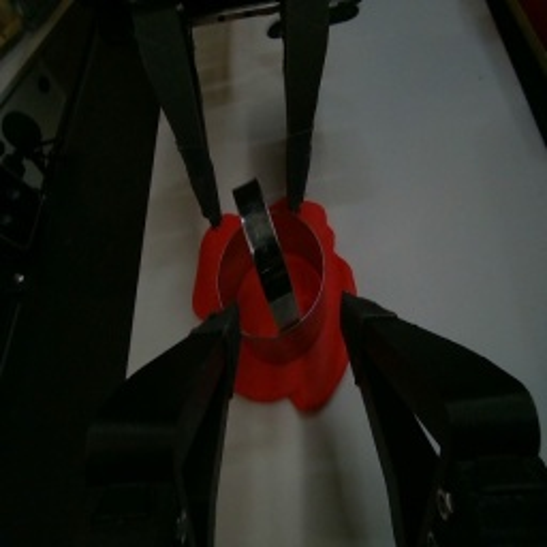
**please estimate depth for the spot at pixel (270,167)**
0.261 m

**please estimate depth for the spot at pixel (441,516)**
0.076 m

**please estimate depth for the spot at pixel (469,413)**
0.071 m

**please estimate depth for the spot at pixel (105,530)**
0.064 m

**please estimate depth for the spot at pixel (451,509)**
0.072 m

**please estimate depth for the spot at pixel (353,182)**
0.247 m

